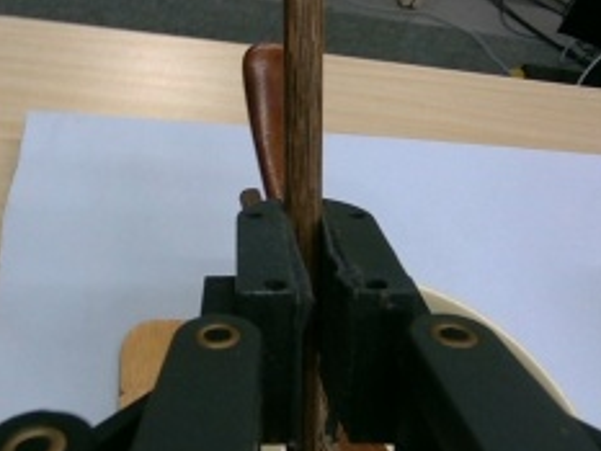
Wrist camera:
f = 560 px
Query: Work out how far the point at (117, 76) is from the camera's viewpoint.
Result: 0.326 metres
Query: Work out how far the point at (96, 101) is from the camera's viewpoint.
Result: 0.309 metres
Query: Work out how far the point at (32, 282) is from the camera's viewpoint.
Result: 0.220 metres
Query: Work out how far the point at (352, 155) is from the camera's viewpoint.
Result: 0.315 metres
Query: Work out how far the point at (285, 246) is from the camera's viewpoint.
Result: 0.092 metres
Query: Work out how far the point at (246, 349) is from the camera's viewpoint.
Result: 0.068 metres
